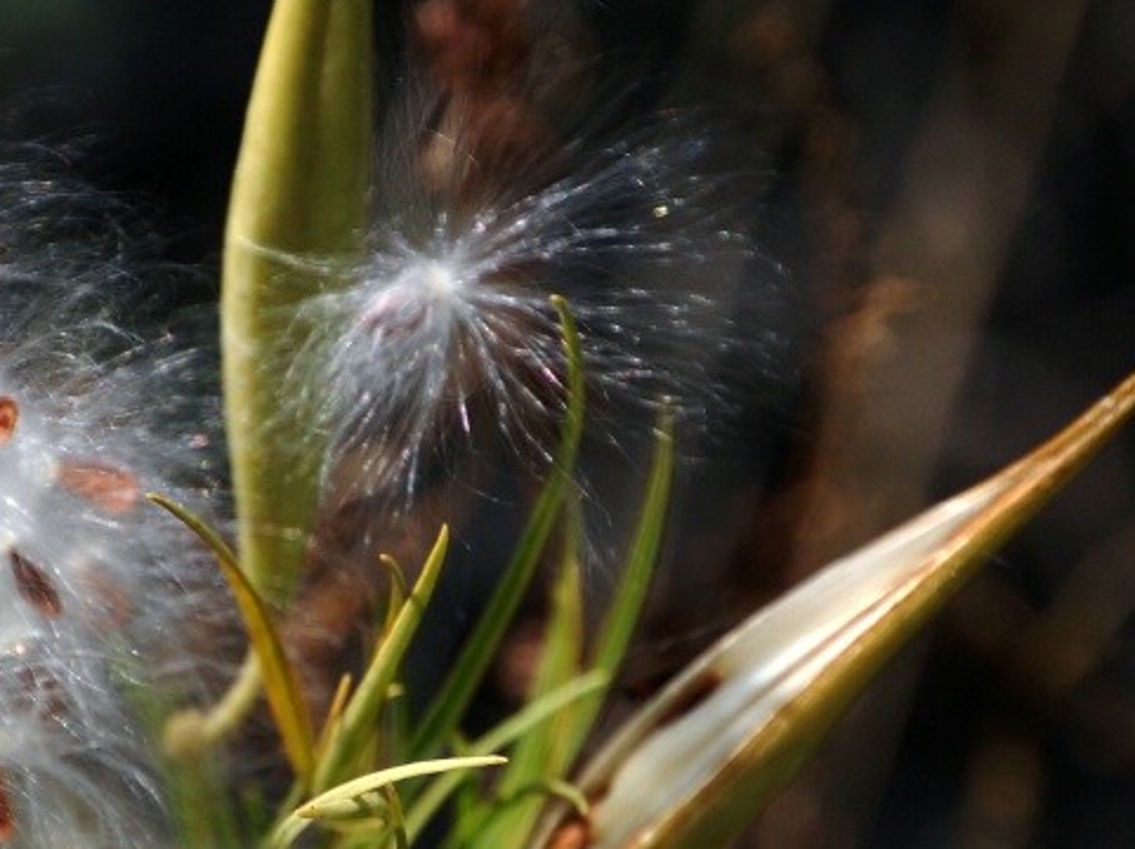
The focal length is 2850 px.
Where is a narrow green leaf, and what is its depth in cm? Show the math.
Location: (520, 564)
Edge pixels: (435, 748), (572, 314)
Size in the image = sqrt((572 - 435)**2 + (748 - 314)**2) = 455 px
True size ~ 4.2 cm
Distance = focal length * true size / size in the image = 2850 * 4.2 / 455 = 26.3 cm
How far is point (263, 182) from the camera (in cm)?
24.4
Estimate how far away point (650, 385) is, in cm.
26.3
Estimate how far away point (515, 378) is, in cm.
26.1
